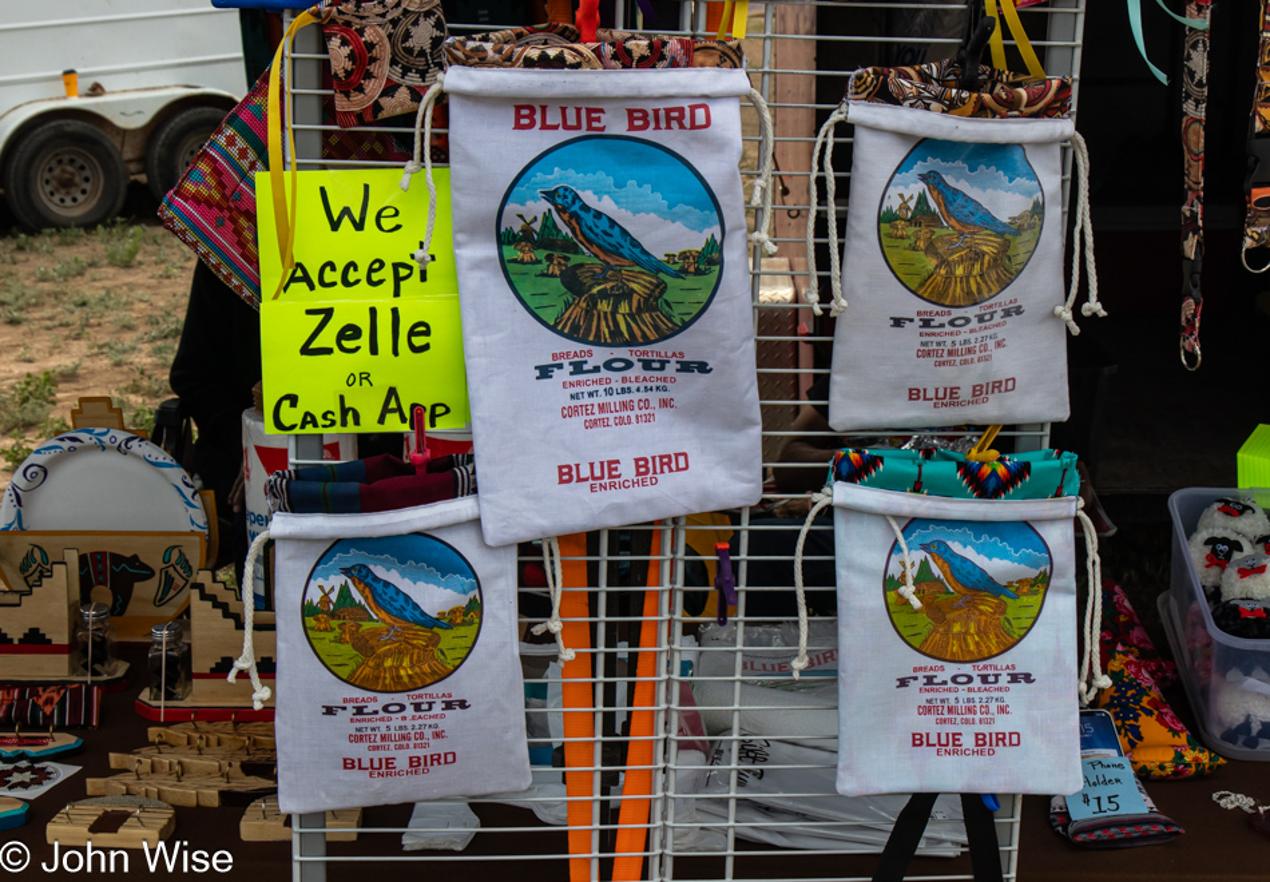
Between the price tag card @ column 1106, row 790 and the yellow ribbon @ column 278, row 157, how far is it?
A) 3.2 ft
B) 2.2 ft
A)
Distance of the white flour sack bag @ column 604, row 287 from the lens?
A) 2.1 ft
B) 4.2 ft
B)
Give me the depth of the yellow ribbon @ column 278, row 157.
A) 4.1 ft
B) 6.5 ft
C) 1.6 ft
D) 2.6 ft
A)
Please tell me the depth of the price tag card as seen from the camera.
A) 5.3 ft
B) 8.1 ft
A)
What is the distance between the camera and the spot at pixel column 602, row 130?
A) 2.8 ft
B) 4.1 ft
B)
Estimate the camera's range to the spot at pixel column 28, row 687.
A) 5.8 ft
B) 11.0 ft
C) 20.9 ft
A)
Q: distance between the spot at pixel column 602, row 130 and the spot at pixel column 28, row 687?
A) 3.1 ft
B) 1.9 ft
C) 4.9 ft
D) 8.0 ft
A)
